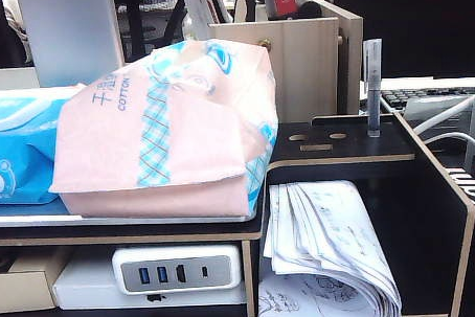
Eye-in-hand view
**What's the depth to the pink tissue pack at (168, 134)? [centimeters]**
26.4 cm

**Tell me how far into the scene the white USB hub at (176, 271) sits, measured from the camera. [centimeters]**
29.8 cm

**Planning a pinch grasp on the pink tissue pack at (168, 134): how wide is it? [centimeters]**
13.9 cm

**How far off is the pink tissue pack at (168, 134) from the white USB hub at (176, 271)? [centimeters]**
8.7 cm

